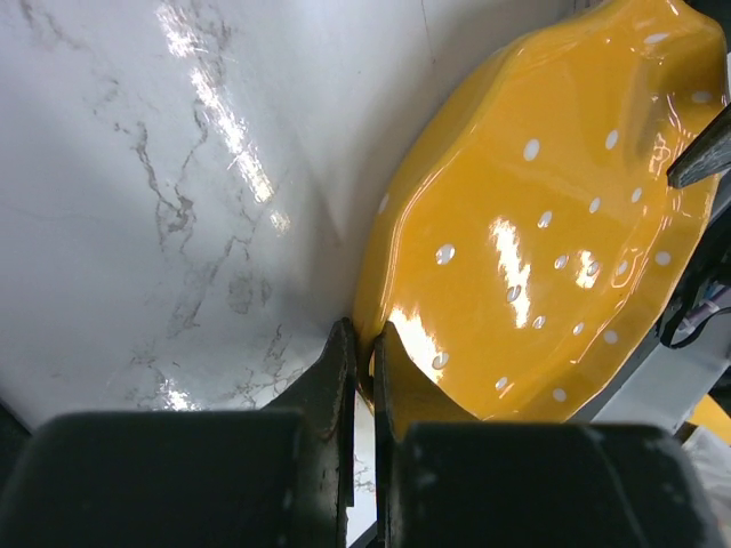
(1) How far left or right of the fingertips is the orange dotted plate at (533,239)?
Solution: right by 6.6 cm
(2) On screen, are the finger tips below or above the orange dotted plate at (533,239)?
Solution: below
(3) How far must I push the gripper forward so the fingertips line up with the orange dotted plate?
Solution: 4.4 cm
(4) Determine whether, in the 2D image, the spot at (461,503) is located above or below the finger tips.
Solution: below
